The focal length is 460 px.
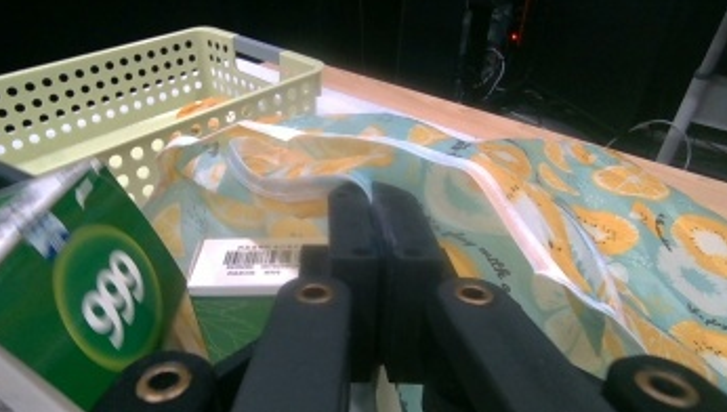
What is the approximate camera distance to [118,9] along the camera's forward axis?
3.107 ft

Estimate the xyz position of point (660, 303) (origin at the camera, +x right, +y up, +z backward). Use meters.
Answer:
(0.163, -0.054, -0.261)

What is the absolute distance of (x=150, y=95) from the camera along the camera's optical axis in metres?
0.478

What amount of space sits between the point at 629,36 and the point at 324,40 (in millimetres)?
990

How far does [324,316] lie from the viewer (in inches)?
2.65

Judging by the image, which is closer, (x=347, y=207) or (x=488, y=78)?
(x=347, y=207)

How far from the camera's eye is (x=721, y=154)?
149.0cm

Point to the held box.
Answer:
(45, 303)

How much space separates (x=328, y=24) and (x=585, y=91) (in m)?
0.972

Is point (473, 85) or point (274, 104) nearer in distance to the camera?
point (274, 104)

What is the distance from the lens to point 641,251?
289mm

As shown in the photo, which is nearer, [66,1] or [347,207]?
[347,207]

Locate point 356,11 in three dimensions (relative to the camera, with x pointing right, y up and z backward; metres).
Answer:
(-0.025, 0.615, -1.445)

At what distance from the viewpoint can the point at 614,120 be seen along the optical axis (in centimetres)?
166.3

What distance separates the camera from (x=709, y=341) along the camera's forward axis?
24.3cm

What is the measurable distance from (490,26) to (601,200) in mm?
1720

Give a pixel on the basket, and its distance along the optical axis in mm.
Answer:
(139, 83), 465 mm

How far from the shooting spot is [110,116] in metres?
0.457

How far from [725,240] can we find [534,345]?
0.989 ft
